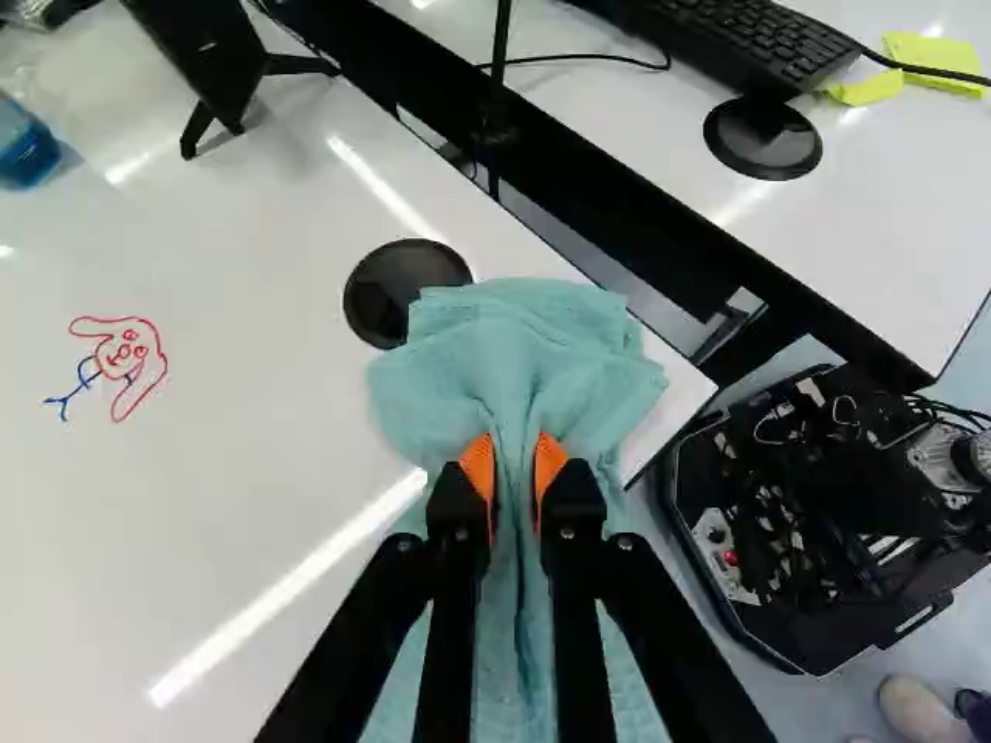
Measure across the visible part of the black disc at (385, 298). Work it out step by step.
Physical span ≈ 8.8 cm
Edges: (351, 329), (445, 244)
Span in the image = √((445 − 351)² + (329 − 244)²) = 127 px
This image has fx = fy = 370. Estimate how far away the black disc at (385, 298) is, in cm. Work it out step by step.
Distance from the camera = focal length × physical span ÷ span in the image = 370 × 8.8 ÷ 127 = 25.6 cm
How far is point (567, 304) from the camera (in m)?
0.233
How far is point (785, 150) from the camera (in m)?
0.271
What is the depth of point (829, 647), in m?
0.695
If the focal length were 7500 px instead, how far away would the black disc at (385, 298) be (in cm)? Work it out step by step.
Distance from the camera = focal length × physical span ÷ span in the image = 7500 × 8.8 ÷ 127 = 519.7 cm
